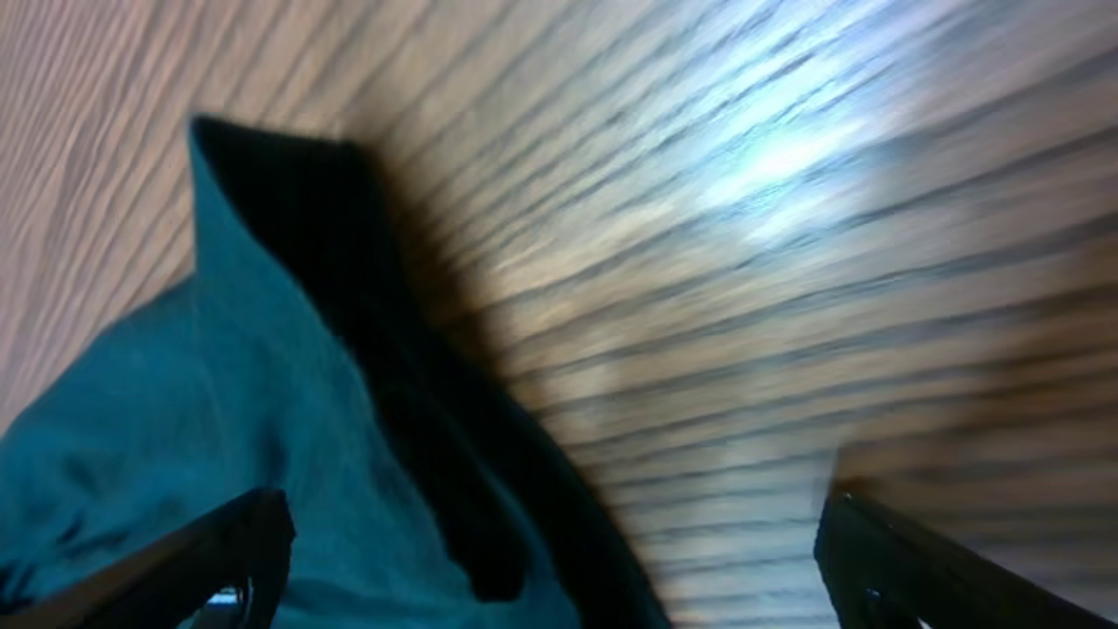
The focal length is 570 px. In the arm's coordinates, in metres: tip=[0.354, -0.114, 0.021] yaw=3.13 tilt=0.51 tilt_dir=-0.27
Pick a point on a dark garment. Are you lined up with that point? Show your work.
Dark garment: pixel (276, 381)
Going straight down, the gripper lands at: (621, 440)
Offset right in the image ≈ -0.072 m
Offset up in the image ≈ 0.009 m
Image right, in the arm's axes = (cos(yaw), sin(yaw)) = (cos(3.13), sin(3.13)) = (-1.000, 0.012)
Image up, in the arm's axes = (-sin(yaw), cos(yaw)) = (-0.012, -1.000)
Move = offset right × image right + offset up × image up = -0.072 × (-1.000, 0.012) + 0.009 × (-0.012, -1.000) = (0.072, -0.010) m
Target = tip + move = (0.354, -0.114) + (0.072, -0.010) = (0.426, -0.124) m
Length of the move = √(0.072² + (-0.010)²) = 0.073 m
Lined up (within 0.02 m)? 0.073 ≥ 0.02, so no
